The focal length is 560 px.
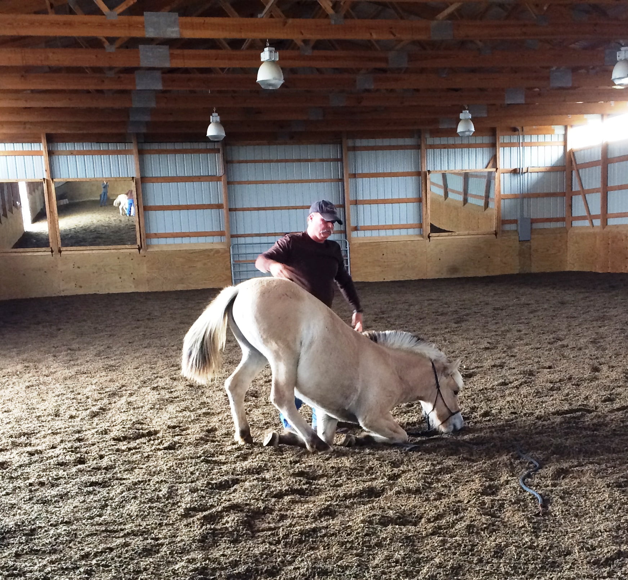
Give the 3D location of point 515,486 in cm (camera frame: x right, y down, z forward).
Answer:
(105, 103, 292)

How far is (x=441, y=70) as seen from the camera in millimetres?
9531

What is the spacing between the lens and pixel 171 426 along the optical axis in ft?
13.5

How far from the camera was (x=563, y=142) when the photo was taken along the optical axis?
15.5 m

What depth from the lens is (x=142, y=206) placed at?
45.6 ft

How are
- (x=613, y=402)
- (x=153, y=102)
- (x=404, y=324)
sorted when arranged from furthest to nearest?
1. (x=153, y=102)
2. (x=404, y=324)
3. (x=613, y=402)

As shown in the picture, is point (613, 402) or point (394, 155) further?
point (394, 155)

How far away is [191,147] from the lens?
14.1m

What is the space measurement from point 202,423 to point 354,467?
1434mm

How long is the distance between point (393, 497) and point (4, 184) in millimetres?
13527

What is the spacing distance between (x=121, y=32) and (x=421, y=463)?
18.8 ft

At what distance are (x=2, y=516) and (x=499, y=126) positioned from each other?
47.9ft

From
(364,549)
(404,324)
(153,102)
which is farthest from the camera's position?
(153,102)

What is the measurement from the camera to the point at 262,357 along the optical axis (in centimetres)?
373

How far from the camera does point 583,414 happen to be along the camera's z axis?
406 centimetres

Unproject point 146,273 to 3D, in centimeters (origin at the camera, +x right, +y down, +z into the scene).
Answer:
(-422, -41, 1409)

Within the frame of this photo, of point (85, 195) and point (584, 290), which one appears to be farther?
point (85, 195)

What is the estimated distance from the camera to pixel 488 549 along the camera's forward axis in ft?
7.68

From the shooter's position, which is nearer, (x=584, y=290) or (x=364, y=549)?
(x=364, y=549)

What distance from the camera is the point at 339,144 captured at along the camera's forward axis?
48.3 feet

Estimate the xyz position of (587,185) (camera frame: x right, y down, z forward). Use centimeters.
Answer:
(734, -281, 1495)

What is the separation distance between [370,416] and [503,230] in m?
13.1

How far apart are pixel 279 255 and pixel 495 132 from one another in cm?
1294
